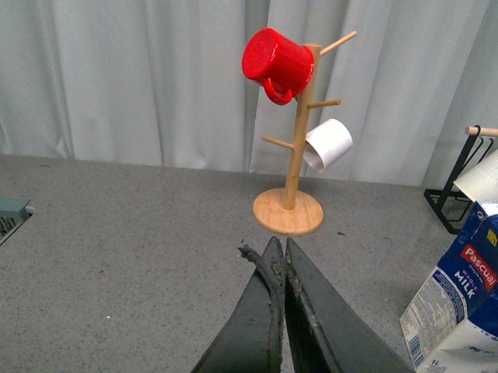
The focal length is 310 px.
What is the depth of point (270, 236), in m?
0.53
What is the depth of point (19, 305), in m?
0.39
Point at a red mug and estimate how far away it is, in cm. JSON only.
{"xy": [276, 64], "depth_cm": 37.7}
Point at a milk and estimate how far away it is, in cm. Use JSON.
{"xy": [459, 304], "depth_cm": 30.8}
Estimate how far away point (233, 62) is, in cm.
57.3
